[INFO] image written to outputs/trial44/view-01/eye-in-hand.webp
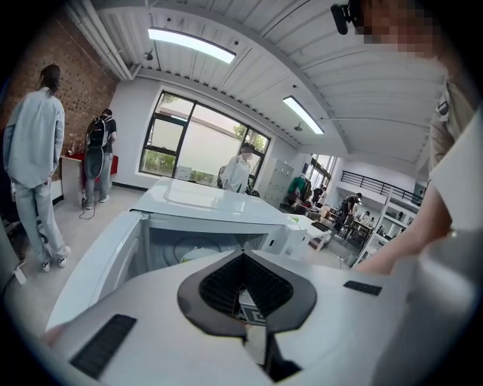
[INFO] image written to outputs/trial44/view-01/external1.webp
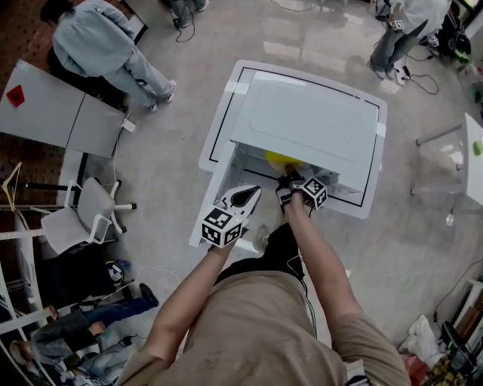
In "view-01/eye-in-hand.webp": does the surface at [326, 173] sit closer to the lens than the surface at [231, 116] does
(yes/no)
no
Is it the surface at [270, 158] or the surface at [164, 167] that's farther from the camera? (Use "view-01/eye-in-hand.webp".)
the surface at [270, 158]
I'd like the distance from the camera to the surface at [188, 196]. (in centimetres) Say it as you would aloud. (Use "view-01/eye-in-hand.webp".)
twenty-nine centimetres
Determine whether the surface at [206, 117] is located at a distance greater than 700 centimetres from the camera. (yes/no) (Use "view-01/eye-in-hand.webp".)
no
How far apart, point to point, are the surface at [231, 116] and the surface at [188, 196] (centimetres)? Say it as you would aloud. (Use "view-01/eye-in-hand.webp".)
three hundred fifty-three centimetres
